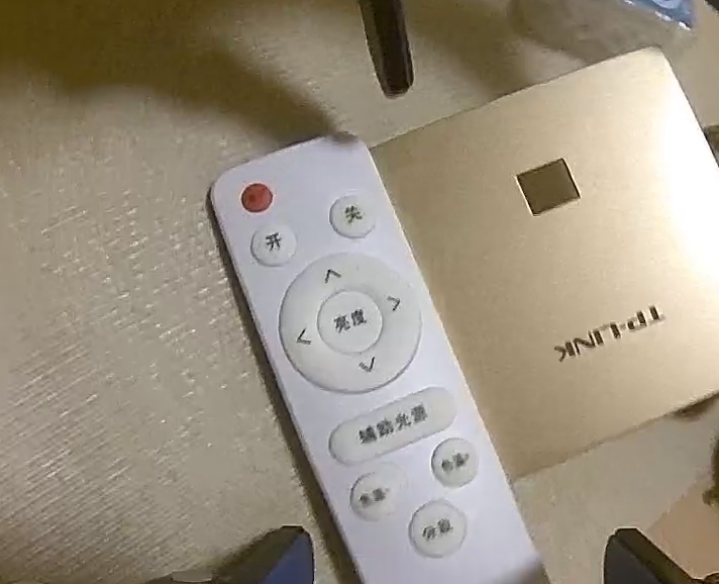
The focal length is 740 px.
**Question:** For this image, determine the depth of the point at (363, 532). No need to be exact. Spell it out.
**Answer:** Fourteen centimetres.

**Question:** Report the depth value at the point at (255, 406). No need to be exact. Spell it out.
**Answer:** Fourteen centimetres.

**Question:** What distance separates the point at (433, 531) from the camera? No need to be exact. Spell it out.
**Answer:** Fourteen centimetres.

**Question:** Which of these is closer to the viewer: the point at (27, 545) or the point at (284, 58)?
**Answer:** The point at (27, 545).

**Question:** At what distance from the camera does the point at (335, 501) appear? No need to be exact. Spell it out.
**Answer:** Fourteen centimetres.

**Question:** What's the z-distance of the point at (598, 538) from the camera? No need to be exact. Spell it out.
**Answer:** Seventeen centimetres.

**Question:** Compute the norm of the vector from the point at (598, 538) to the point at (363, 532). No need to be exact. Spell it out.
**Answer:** Seven centimetres.

